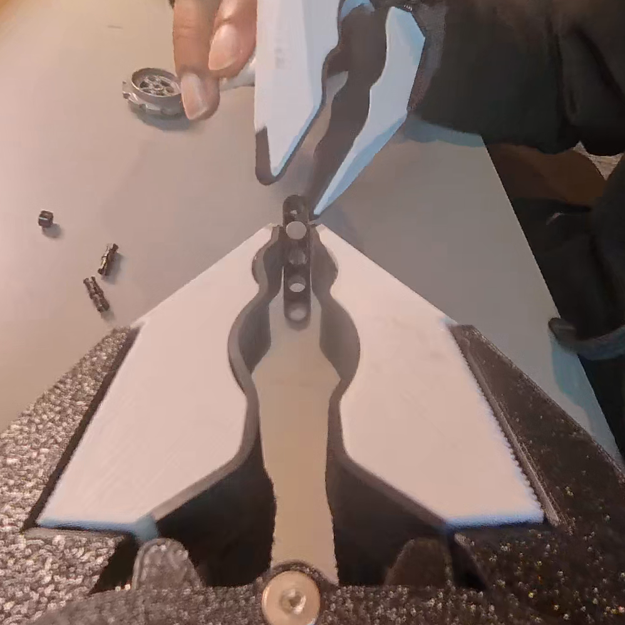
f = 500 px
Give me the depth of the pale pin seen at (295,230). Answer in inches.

I'd estimate 5.4 inches.

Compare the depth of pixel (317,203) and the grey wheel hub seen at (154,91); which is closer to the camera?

Pixel (317,203) is in front.

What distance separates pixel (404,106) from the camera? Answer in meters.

The depth is 0.184 meters.

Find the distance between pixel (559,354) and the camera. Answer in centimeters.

Depth: 27.5 centimeters.

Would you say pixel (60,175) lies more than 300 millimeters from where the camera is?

No

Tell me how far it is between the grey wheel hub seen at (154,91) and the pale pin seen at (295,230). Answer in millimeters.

Approximately 205 millimeters.

